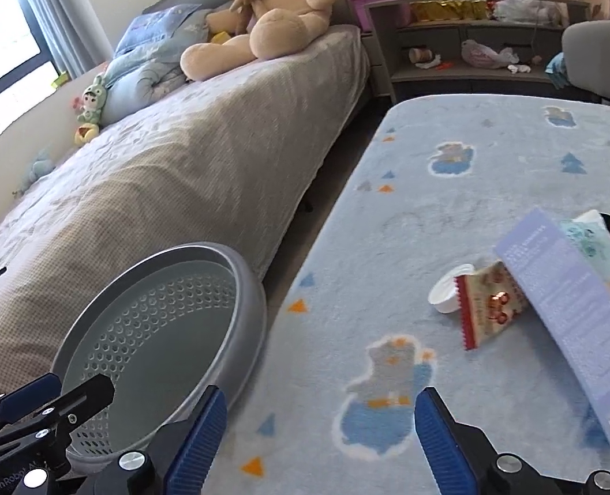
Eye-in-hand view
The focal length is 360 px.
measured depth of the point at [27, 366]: 40.3 cm.
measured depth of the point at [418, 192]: 35.5 cm.
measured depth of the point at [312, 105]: 110.1 cm.
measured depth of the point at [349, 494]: 16.3 cm.
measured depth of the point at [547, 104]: 44.8 cm.
